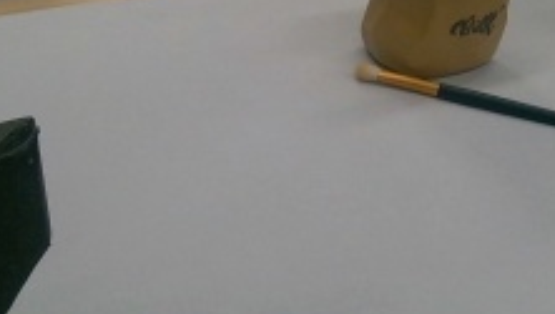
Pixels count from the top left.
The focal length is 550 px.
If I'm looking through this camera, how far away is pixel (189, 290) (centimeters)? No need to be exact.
19
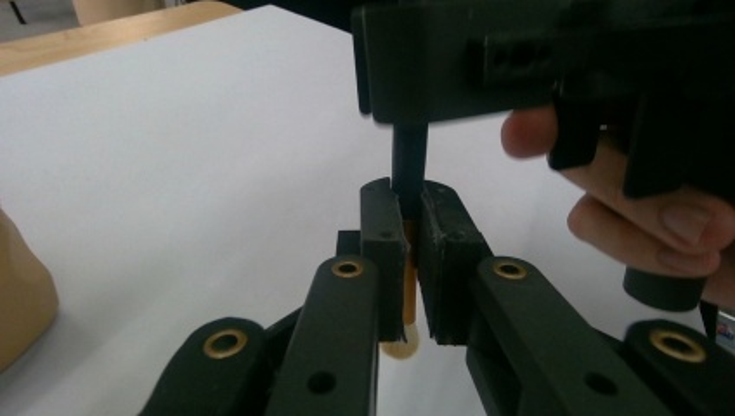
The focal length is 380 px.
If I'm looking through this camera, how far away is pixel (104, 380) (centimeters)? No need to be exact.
15
